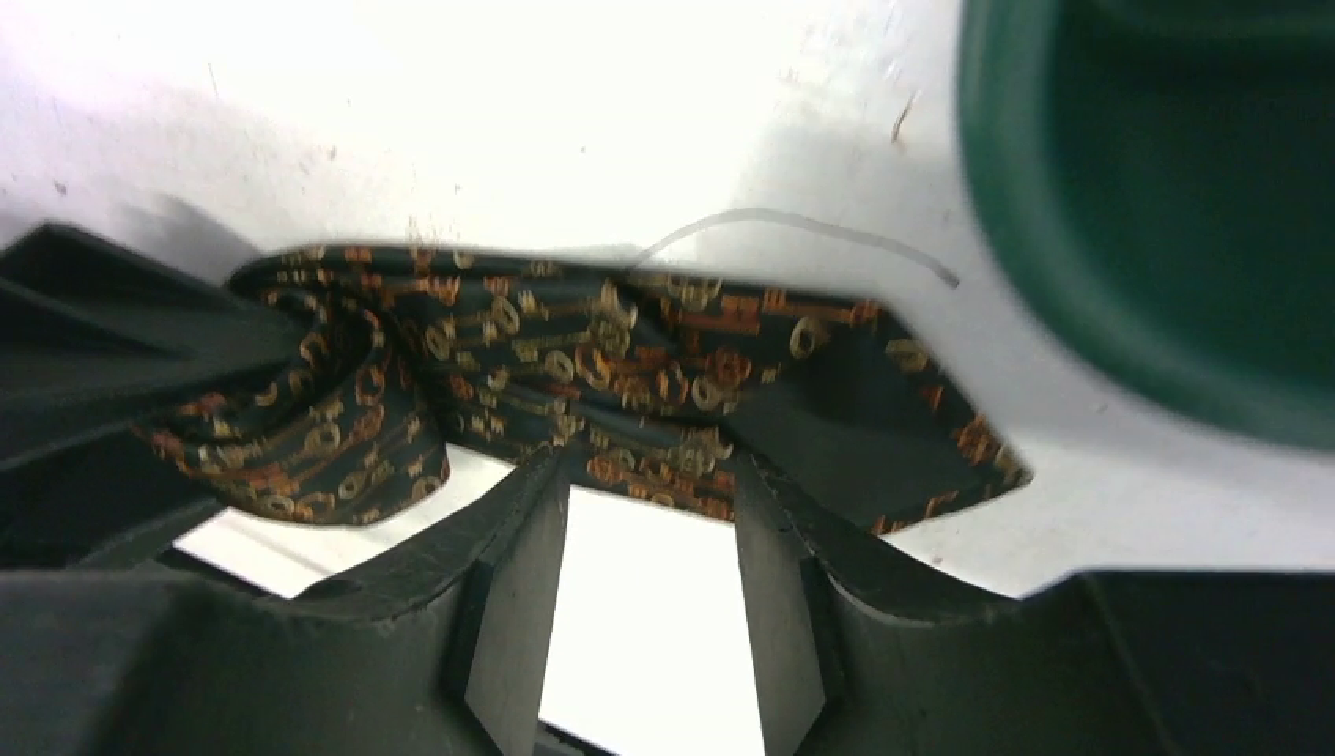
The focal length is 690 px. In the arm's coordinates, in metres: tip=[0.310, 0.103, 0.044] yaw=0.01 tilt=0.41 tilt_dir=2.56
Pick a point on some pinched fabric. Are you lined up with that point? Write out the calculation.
Pinched fabric: pixel (507, 355)
Going straight down, the gripper lands at: (693, 376)
Offset right in the image ≈ -0.052 m
Offset up in the image ≈ -0.003 m
Image right, in the arm's axes = (cos(yaw), sin(yaw)) = (cos(0.01), sin(0.01)) = (1.000, 0.010)
Image up, in the arm's axes = (-sin(yaw), cos(yaw)) = (-0.010, 1.000)
Move = offset right × image right + offset up × image up = -0.052 × (1.000, 0.010) + (-0.003) × (-0.010, 1.000) = (-0.052, -0.004) m
New position = tip + move = (0.310, 0.103) + (-0.052, -0.004) = (0.258, 0.099) m
Distance to move = √((-0.052)² + (-0.004)²) = 0.052 m
Lined up (within 0.02 m)? 0.052 ≥ 0.02, so no
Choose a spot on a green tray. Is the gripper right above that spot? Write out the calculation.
Green tray: pixel (1146, 106)
Going straight down, the gripper lands at: (693, 376)
Offset right in the image ≈ 0.075 m
Offset up in the image ≈ 0.074 m
Image right, in the arm's axes = (cos(yaw), sin(yaw)) = (cos(0.01), sin(0.01)) = (1.000, 0.010)
Image up, in the arm's axes = (-sin(yaw), cos(yaw)) = (-0.010, 1.000)
Move = offset right × image right + offset up × image up = 0.075 × (1.000, 0.010) + 0.074 × (-0.010, 1.000) = (0.074, 0.075) m
New position = tip + move = (0.310, 0.103) + (0.074, 0.075) = (0.384, 0.178) m
Distance to move = √(0.074² + 0.075²) = 0.105 m
Lined up (within 0.02 m)? 0.105 ≥ 0.02, so no
